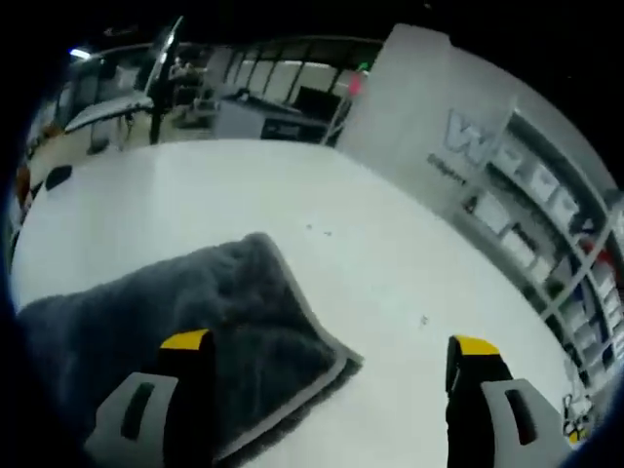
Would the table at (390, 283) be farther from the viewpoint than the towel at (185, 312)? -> yes
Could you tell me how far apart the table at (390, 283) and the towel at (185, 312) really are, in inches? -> My estimate is 10.6 in.
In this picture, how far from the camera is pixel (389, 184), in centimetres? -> Its depth is about 77.7 cm.
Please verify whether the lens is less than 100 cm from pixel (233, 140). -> yes
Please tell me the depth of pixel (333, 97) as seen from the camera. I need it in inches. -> That's 96.4 in.
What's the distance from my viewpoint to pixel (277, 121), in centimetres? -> 178.3 cm or so.
